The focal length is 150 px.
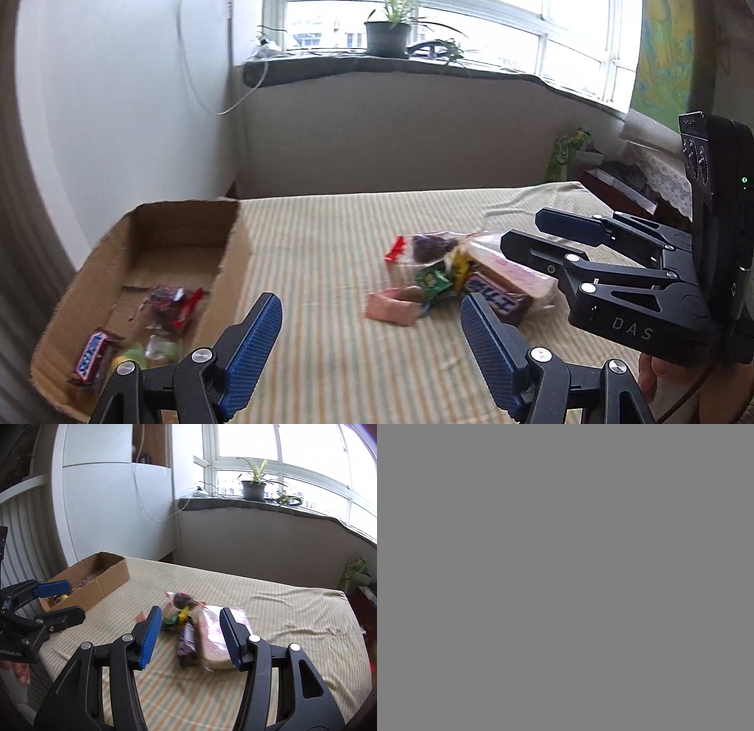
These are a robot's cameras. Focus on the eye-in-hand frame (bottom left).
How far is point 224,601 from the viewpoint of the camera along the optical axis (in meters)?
0.29

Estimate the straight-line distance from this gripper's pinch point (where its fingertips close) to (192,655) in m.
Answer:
0.07

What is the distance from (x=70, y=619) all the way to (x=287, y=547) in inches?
31.84

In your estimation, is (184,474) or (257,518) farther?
(184,474)

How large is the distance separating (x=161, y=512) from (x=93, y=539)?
40.9 cm

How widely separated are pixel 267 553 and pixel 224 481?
100.3cm

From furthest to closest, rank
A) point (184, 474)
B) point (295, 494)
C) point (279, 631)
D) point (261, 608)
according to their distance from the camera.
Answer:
point (295, 494) > point (184, 474) > point (261, 608) > point (279, 631)

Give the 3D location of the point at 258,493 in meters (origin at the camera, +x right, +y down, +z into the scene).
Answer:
(0.366, -0.423, 0.618)

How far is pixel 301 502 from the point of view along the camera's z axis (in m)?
0.82

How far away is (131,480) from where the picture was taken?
47.1 centimetres

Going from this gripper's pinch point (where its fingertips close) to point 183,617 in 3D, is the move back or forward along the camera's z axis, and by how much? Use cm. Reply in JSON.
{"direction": "forward", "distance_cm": 8.9}

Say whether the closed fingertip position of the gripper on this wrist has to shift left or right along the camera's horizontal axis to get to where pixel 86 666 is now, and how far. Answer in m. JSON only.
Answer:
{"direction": "left", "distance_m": 0.052}

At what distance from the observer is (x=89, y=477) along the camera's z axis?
0.31 meters

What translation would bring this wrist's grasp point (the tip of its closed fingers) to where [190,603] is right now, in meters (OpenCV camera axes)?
(-0.001, 0.014, 0.113)

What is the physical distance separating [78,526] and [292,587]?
0.65m

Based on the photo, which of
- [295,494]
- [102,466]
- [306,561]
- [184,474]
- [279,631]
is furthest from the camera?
[295,494]

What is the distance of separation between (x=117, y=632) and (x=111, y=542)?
379mm

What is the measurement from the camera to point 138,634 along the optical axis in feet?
0.26

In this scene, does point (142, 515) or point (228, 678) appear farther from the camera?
point (142, 515)

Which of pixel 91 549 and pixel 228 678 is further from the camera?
pixel 91 549

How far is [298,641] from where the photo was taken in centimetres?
18.1

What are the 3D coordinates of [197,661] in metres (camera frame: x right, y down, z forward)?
(0.011, 0.127, 0.181)

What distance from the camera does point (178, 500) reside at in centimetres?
75.6

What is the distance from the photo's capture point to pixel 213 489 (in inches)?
49.73

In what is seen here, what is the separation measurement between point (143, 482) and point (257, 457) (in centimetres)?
120.1

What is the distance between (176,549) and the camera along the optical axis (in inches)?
36.50

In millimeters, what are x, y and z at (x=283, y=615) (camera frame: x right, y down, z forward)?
(191, 85, 241)
